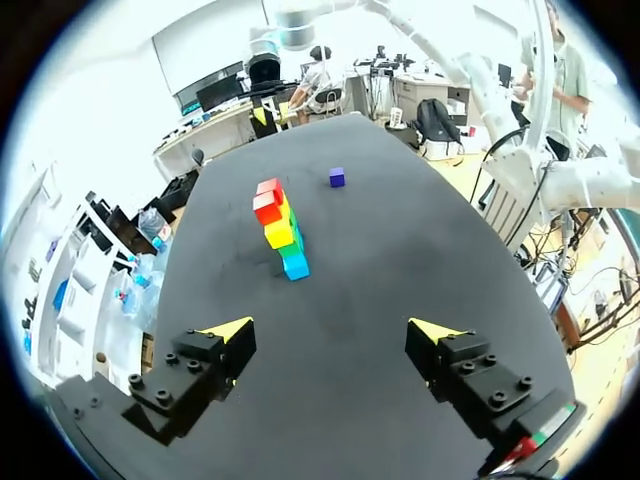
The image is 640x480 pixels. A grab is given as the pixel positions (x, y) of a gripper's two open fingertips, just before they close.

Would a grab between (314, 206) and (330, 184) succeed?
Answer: No

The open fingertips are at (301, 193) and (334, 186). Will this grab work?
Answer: No

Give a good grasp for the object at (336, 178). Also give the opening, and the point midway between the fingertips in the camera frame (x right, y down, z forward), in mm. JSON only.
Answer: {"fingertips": [[326, 182], [349, 179]], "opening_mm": 51, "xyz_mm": [18, -140, 448]}

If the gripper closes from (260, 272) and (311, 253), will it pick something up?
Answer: No

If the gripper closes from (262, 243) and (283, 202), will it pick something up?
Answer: No

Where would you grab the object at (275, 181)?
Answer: [[255, 224], [291, 211]]

